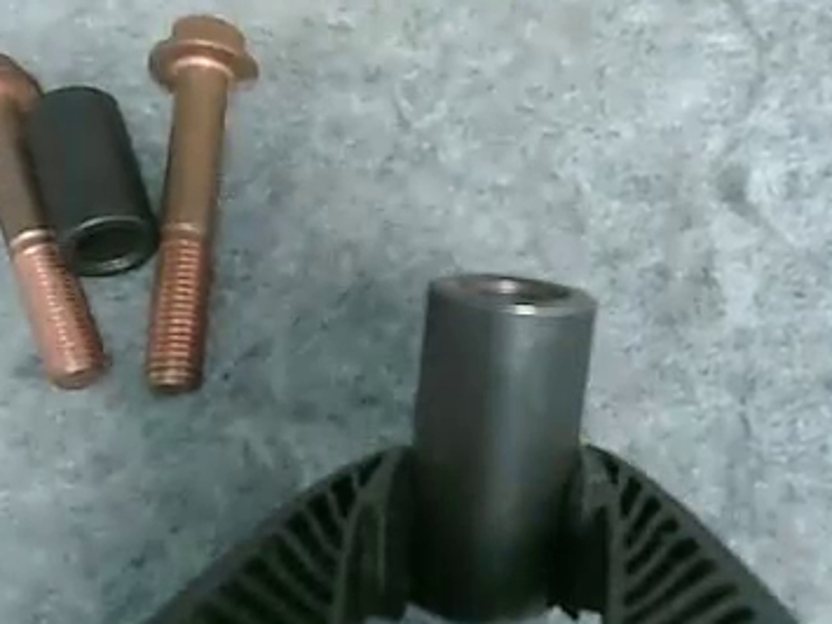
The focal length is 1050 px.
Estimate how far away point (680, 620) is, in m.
0.097
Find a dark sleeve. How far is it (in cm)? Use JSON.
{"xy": [505, 383], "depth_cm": 11.2}
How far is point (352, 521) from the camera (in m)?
0.107
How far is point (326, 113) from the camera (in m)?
0.214
